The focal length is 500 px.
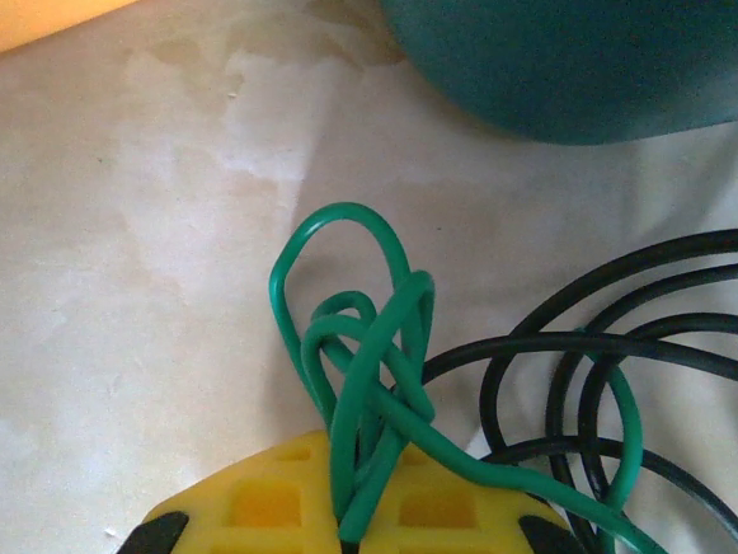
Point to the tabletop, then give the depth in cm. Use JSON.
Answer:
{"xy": [114, 286], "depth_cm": 9.6}

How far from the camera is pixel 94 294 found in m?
0.095

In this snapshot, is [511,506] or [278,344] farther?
[278,344]

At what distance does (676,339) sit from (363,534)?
8.3cm

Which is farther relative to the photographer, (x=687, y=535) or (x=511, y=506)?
(x=687, y=535)

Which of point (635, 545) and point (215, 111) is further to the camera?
point (215, 111)

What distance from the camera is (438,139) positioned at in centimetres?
11.1

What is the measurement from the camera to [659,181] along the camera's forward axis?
4.56 inches

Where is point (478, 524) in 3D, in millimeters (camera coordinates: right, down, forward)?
(14, 32, 64)

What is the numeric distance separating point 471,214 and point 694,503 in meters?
0.073

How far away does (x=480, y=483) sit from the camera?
0.071 m

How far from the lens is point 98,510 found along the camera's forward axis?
88 millimetres

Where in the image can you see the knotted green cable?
[358, 351]

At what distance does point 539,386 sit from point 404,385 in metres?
0.047

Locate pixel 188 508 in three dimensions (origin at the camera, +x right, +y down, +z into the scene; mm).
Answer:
(-24, 31, 65)

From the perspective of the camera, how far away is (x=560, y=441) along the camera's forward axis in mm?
96

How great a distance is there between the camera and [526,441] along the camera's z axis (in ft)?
0.316

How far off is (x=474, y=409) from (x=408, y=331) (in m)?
0.038

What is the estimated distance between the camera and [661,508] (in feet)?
0.331
